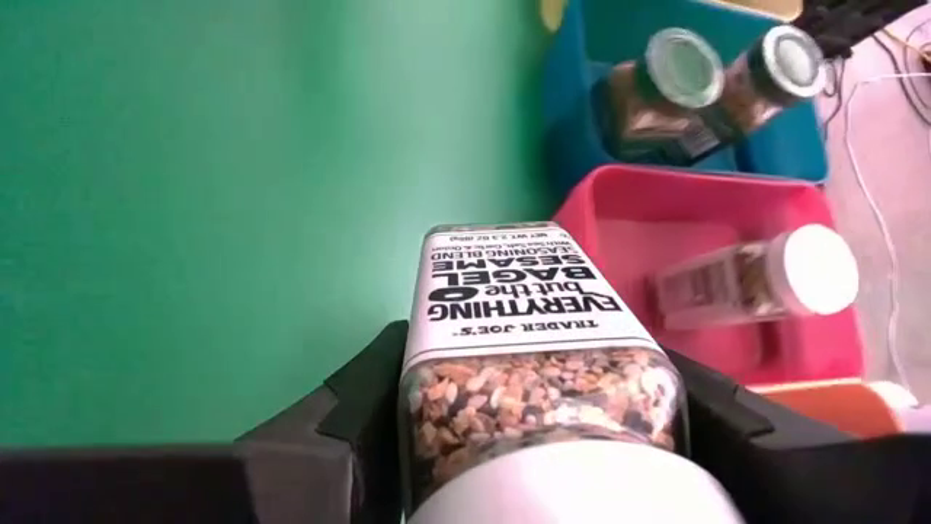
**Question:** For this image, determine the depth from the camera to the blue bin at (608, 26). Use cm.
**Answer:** 32.3

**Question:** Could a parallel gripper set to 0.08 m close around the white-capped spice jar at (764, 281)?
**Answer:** yes

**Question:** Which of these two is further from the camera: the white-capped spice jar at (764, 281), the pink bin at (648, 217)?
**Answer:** pink bin

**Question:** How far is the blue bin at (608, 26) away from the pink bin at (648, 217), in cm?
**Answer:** 13.4

